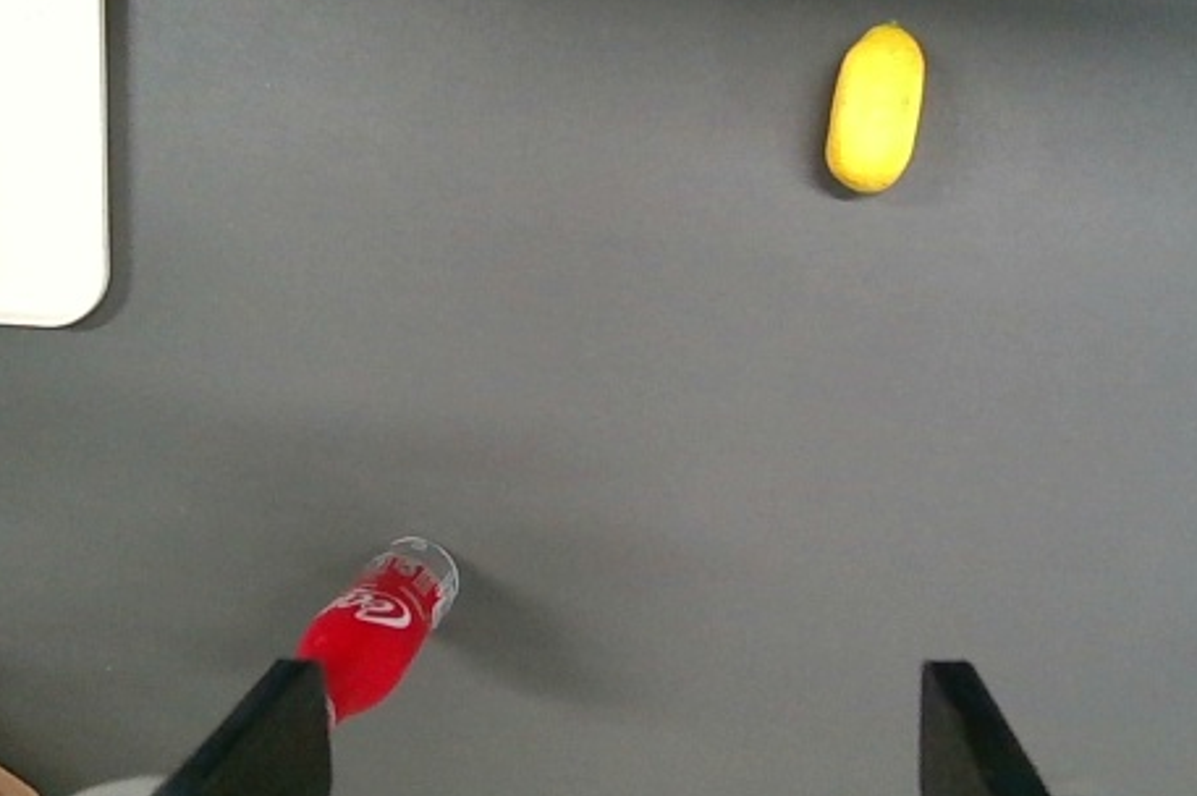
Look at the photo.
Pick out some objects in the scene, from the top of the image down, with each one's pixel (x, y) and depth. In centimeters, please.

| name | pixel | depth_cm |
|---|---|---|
| yellow mango | [870, 140] | 51.1 |
| red coca-cola bottle | [368, 640] | 51.4 |

